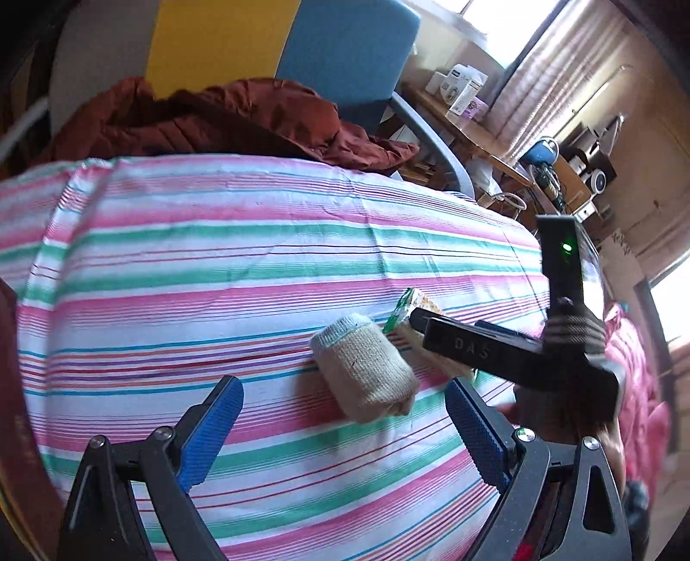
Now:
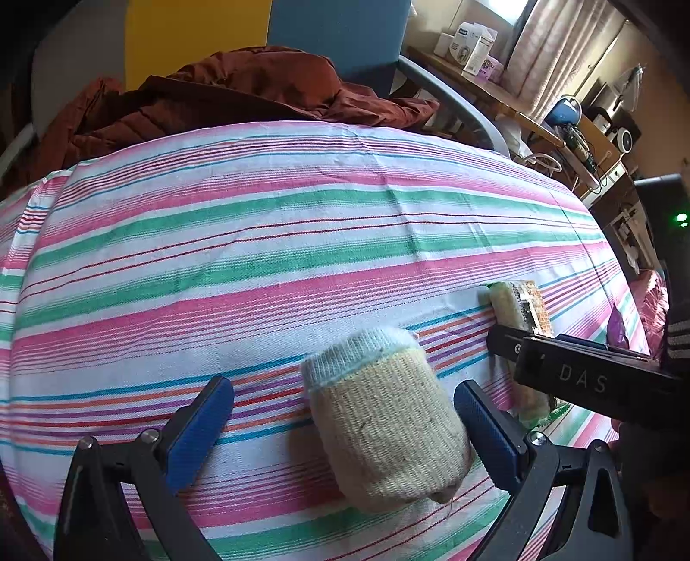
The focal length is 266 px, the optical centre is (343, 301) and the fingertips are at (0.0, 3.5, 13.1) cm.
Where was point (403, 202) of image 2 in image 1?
[378, 237]
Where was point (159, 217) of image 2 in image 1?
[211, 225]
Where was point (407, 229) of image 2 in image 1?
[379, 257]
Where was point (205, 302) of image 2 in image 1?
[250, 290]
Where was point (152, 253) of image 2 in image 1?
[208, 251]
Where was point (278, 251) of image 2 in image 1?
[297, 263]
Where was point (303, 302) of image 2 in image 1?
[313, 297]
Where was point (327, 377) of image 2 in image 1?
[329, 342]
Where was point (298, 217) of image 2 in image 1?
[309, 242]
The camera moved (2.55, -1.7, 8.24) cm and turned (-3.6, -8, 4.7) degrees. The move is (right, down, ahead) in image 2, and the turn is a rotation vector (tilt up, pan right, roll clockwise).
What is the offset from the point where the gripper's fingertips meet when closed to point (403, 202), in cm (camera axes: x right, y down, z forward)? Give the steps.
In image 1: (378, 237)
Lens distortion: too large to triangulate
Depth by eye: about 18.7 cm
Right of the camera: about 4.5 cm
Down from the camera: about -7.5 cm
Offset = (right, down, depth) - fingertips = (4.5, -7.5, 18.7) - (0.0, 3.5, 13.1) = (4.5, -11.0, 5.6) cm
Between the fingers? no
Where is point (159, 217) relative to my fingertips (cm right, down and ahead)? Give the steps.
In image 1: (211, 225)
Lens distortion: too large to triangulate
Depth by eye: about 13.4 cm
Right of the camera: about -11.8 cm
Down from the camera: about -5.4 cm
Offset = (right, down, depth) - fingertips = (-11.8, -5.4, 13.4) - (0.0, 3.5, 13.1) = (-11.8, -8.9, 0.3) cm
Between the fingers? no
